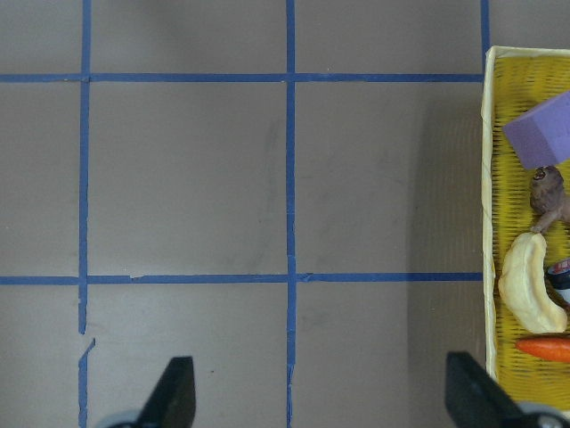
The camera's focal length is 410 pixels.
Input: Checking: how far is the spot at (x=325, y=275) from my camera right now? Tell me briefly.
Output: From the viewpoint of this photo, the spot at (x=325, y=275) is 19.2 inches away.
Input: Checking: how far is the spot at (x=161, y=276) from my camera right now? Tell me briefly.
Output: From the viewpoint of this photo, the spot at (x=161, y=276) is 19.1 inches away.
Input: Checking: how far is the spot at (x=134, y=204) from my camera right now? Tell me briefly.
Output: From the viewpoint of this photo, the spot at (x=134, y=204) is 19.2 inches away.
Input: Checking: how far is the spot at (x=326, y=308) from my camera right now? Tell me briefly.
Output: From the viewpoint of this photo, the spot at (x=326, y=308) is 19.2 inches away.
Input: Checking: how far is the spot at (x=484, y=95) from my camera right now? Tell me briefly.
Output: From the viewpoint of this photo, the spot at (x=484, y=95) is 17.1 inches away.
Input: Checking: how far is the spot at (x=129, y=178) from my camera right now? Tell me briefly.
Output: From the viewpoint of this photo, the spot at (x=129, y=178) is 19.2 inches away.
